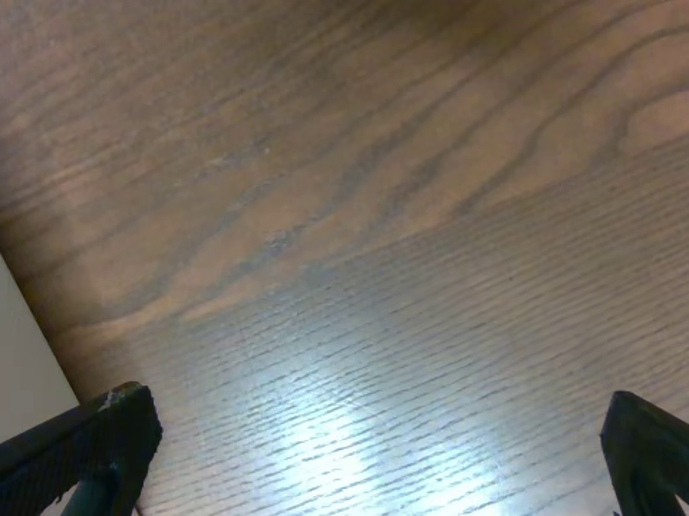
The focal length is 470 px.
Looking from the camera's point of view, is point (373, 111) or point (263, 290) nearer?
point (373, 111)

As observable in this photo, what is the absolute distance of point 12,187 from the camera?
23.3cm

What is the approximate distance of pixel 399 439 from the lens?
0.234m

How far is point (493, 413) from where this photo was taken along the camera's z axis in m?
0.226

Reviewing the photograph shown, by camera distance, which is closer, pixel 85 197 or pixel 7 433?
pixel 7 433

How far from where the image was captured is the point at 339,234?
21.9 cm

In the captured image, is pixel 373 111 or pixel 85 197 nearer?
pixel 373 111

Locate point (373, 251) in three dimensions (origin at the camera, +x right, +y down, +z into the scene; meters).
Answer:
(0.014, -0.003, 0.219)

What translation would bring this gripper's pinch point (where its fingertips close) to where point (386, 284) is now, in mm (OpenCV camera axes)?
(15, -22, 126)

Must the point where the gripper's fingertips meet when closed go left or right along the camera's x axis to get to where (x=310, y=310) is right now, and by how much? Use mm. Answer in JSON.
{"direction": "left", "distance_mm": 22}

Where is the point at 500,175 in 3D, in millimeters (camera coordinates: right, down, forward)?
(70, -37, 206)

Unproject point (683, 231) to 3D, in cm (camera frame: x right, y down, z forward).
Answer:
(15.4, -1.2, 20.1)

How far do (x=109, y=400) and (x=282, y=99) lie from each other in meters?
0.159

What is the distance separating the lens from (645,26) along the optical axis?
188 millimetres

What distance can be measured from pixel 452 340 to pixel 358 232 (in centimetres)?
6.9

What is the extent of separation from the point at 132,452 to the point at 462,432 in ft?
0.588

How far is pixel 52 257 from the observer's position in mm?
237

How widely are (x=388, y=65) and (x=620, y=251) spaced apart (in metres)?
0.135

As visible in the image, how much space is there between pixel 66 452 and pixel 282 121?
0.169 meters

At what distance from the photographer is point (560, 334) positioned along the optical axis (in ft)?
0.707

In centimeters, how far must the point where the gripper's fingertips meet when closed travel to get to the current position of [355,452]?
15.7

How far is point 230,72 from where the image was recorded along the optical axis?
0.212 metres

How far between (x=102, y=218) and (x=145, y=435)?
0.167 m

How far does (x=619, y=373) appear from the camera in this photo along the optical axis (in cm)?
21.5

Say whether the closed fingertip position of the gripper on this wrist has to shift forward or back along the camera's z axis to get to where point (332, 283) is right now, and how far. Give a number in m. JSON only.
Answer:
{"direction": "forward", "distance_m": 0.129}
